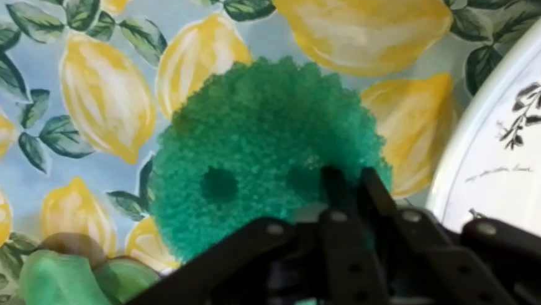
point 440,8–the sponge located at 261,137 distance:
14.4 cm
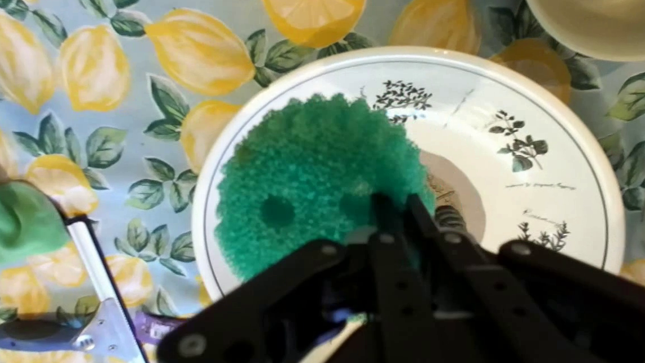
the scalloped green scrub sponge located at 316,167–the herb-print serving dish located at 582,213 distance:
25.5 cm
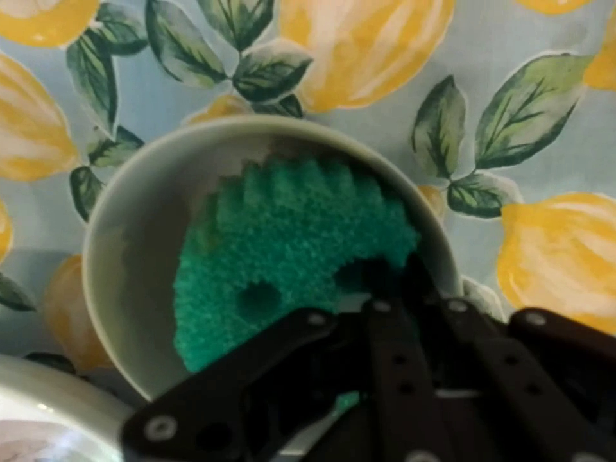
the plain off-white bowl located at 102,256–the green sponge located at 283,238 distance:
8.5 cm
